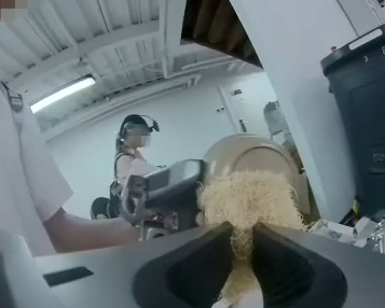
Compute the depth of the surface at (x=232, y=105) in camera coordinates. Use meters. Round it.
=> 3.55 m
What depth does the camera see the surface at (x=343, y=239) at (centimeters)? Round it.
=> 28 cm
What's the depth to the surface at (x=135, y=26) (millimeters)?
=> 1715 mm
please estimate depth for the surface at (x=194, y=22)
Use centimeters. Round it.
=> 176 cm
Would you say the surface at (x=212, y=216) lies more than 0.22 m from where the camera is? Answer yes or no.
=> no
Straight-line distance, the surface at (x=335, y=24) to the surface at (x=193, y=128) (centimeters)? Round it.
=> 296 cm
